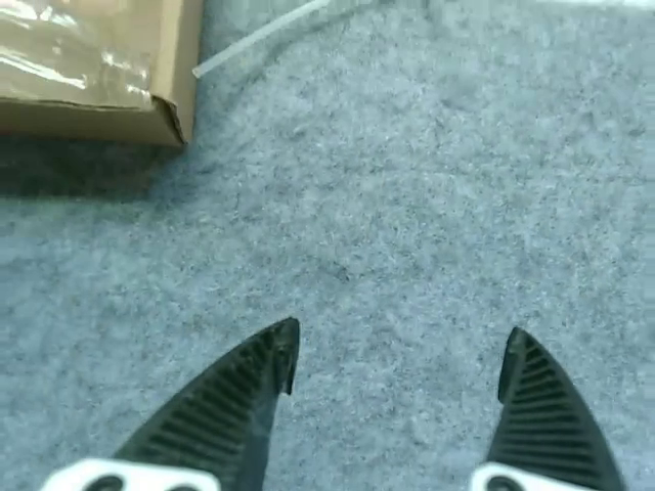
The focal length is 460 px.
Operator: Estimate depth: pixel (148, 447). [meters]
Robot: About 0.080 m
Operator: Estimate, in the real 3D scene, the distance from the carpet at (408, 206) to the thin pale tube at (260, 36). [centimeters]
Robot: About 9.1 cm
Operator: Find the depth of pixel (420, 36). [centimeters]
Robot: About 19.4 cm
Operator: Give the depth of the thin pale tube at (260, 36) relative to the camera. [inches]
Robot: About 7.3 in
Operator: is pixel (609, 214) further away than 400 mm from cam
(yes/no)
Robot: No
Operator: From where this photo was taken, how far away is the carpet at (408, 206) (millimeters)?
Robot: About 185 mm
